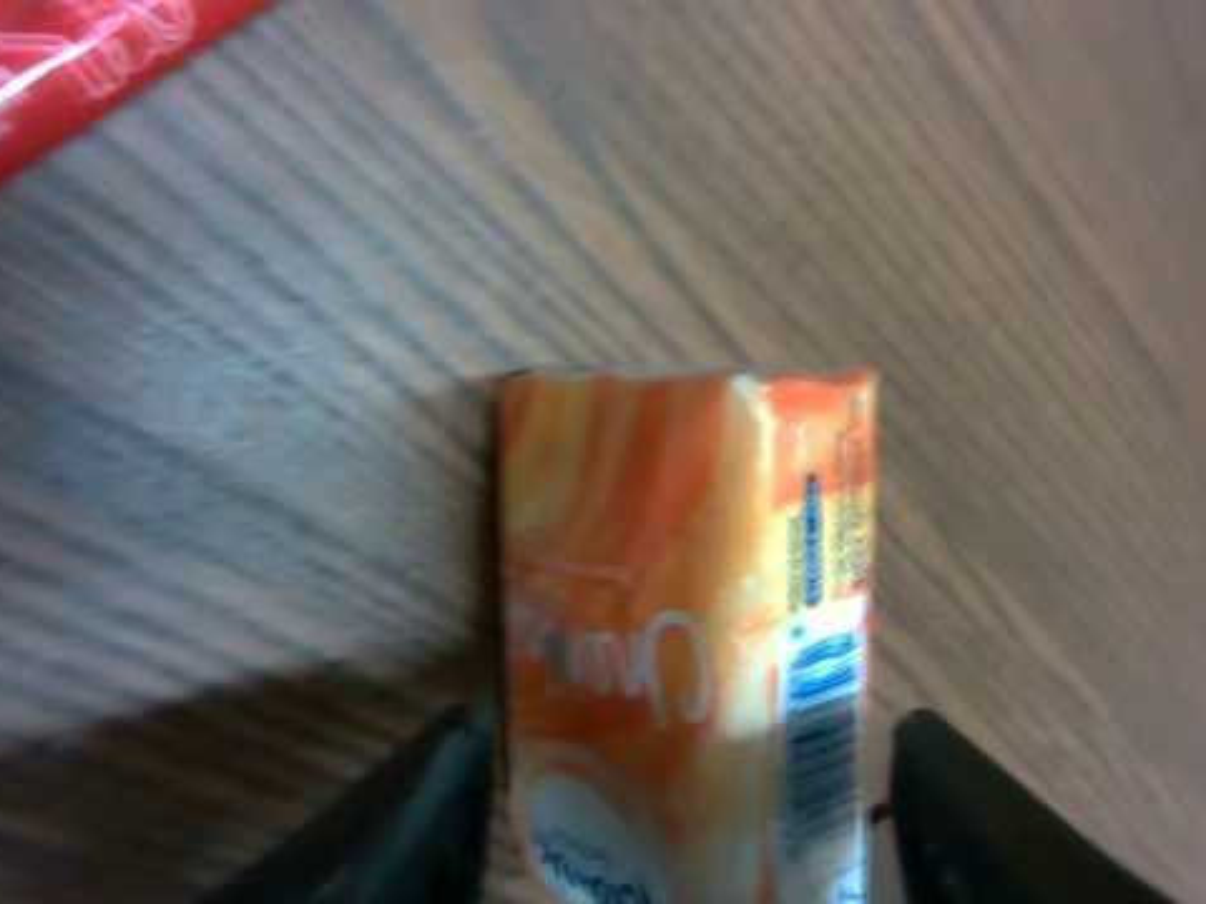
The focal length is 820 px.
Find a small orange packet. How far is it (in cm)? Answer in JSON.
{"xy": [687, 480], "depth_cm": 8.6}
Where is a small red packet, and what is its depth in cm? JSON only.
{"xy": [21, 66], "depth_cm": 7.6}
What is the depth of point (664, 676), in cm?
8.9
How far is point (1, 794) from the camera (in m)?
0.085
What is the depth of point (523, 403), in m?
0.105
